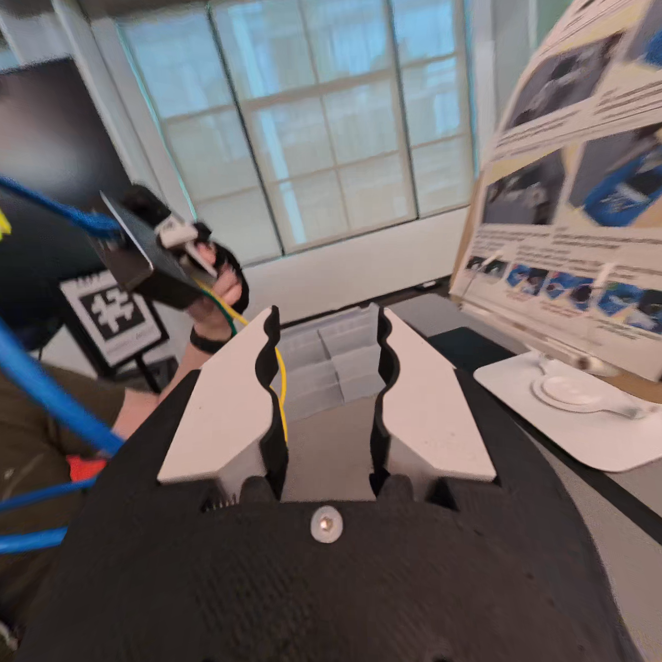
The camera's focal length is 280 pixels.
The z-distance from the camera to point x=320, y=236 is two hundred ninety-nine centimetres.
The distance separating point x=262, y=418 and point x=457, y=355 is roughly fifty-six centimetres.
From the camera's viewpoint, the farther of point x=145, y=20 and point x=650, y=490 is point x=145, y=20.
In this image, the depth of point x=457, y=355 is roughly fifty-six centimetres.
The actual distance between point x=359, y=253 and point x=320, y=236 is close to forty-seven centimetres.
For point x=262, y=418 versus point x=359, y=253, closer to the camera is point x=262, y=418.
